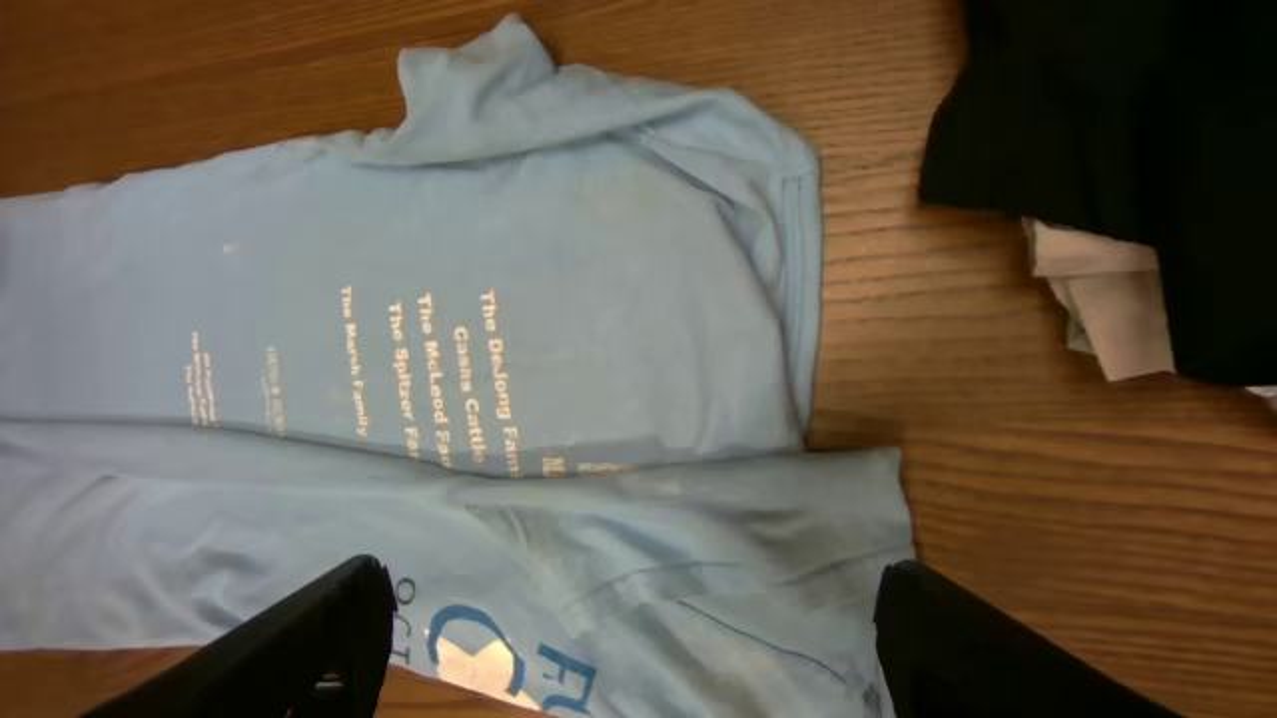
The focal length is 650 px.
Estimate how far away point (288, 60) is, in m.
0.385
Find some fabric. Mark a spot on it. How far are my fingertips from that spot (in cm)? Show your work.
Where the fingertips would meet: at (631, 593), depth ≈ 9.5 cm
Fabric: at (493, 290), depth ≈ 34.7 cm
Ahead = object depth - fingertip depth = 34.7 - 9.5 = 25.2 cm
Right of the fingertips ≈ -7.4 cm
Down from the fingertips ≈ -7.0 cm
Distance = √(ahead² + right² + down²) = √(25.2² + (-7.4)² + (-7.0)²) = 27.2 cm
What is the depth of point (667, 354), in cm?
31.8
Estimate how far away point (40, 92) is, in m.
0.454
